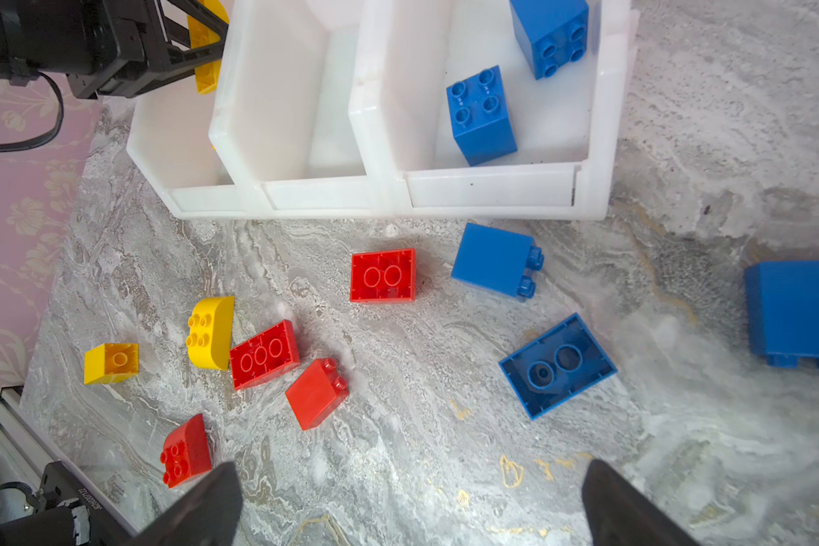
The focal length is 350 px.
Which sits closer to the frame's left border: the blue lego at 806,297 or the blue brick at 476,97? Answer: the blue brick
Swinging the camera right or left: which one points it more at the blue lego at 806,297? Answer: right
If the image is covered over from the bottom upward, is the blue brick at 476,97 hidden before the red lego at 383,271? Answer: no
